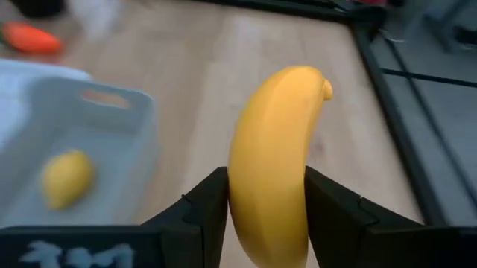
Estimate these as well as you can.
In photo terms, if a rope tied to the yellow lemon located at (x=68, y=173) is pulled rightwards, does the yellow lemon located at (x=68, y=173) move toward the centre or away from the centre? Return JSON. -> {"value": "toward the centre"}
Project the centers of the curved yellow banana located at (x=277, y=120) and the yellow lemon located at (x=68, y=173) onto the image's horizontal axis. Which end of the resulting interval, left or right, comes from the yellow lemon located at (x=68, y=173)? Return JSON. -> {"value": "left"}
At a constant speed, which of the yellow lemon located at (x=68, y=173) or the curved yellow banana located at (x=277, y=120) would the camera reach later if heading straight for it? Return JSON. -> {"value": "the yellow lemon"}
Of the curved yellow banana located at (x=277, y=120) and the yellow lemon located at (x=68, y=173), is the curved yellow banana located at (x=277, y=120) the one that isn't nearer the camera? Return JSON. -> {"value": "no"}
